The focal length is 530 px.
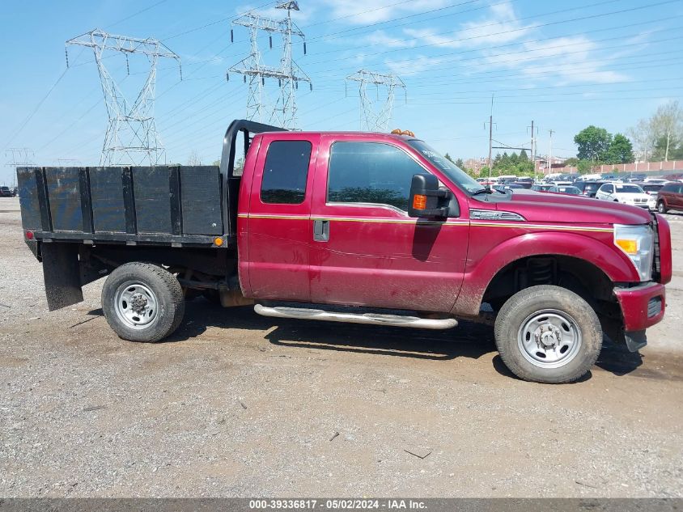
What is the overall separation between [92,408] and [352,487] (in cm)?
224

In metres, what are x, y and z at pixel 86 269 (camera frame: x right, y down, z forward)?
(-3.02, 0.16, 6.31)

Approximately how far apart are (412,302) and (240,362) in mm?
1732

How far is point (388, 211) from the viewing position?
4757mm

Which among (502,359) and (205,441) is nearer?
(205,441)

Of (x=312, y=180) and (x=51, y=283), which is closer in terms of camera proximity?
(x=312, y=180)

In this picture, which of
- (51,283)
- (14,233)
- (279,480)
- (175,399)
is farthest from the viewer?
(14,233)

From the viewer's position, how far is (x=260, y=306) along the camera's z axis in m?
5.34

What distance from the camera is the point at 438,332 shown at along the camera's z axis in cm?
600

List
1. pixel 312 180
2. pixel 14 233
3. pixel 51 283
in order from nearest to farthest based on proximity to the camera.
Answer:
pixel 312 180
pixel 51 283
pixel 14 233

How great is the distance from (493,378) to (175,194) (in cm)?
353

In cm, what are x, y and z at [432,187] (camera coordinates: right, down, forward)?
(75, -57, 440)

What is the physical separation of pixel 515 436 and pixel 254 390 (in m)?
2.06

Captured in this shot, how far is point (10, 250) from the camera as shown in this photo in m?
12.8

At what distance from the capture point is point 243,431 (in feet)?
12.2

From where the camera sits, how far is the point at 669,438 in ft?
11.8

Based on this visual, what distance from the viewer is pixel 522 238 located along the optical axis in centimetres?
446

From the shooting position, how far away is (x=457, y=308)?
4.78 metres

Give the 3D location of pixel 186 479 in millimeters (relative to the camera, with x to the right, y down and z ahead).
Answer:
(-917, 1321, 3153)

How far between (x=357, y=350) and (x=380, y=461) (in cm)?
212

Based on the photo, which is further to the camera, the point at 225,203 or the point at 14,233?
the point at 14,233

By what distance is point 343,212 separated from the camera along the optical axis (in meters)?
4.87

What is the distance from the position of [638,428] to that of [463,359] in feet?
5.61
